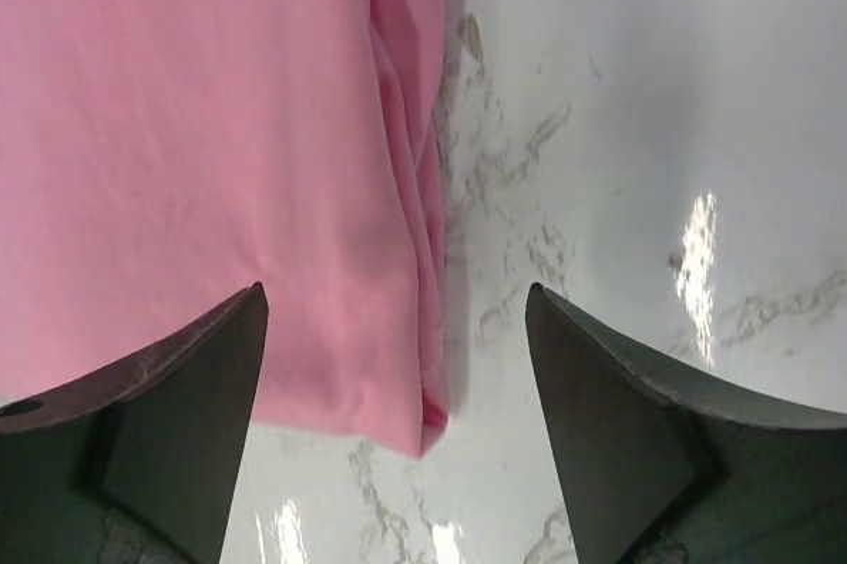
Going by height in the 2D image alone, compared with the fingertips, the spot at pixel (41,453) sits lower.
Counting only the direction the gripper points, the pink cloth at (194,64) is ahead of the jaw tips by 8.9 cm.
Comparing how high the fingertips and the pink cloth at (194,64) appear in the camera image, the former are lower.
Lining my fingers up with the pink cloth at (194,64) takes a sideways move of 7.1 cm left.
